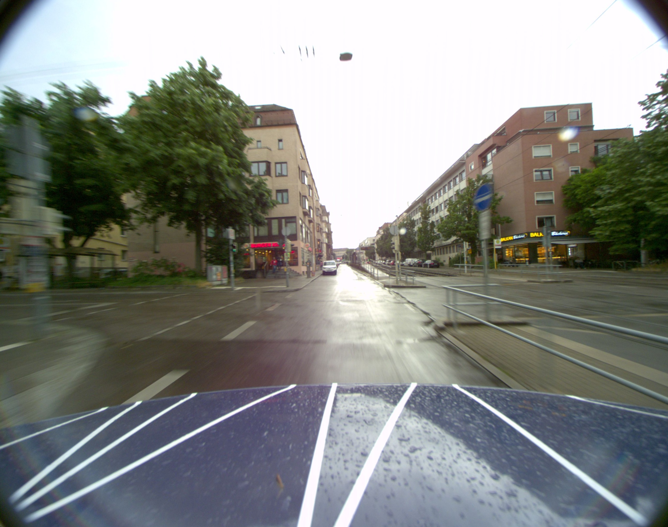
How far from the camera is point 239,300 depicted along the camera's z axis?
11.1 metres

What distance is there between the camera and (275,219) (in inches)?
1070

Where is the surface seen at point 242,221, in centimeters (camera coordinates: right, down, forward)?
(-718, -344, 1808)

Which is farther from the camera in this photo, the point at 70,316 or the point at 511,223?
the point at 511,223

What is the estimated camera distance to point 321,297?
11.5 metres

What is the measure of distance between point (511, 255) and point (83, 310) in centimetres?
3973

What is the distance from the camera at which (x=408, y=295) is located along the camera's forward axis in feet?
36.0

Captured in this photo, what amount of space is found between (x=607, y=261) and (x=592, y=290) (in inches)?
866

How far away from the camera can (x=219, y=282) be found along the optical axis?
54.8 ft

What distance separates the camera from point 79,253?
15.6m

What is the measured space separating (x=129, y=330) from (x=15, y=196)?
361 centimetres

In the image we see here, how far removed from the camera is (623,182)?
1757cm

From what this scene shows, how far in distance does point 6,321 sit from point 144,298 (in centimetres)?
451

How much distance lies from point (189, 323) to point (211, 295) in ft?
21.4

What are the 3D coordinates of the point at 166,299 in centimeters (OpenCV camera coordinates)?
(-833, 165, 1157)

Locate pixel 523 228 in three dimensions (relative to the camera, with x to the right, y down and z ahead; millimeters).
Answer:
(22417, -4532, 27961)

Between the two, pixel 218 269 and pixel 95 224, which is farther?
pixel 95 224

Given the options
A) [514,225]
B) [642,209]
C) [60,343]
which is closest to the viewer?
[60,343]

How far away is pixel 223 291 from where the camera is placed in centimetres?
1399

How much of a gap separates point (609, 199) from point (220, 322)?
92.4ft

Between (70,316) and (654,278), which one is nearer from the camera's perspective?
(70,316)

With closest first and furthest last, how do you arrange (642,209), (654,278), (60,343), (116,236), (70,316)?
(60,343)
(70,316)
(654,278)
(642,209)
(116,236)

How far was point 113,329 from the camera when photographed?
6.43m
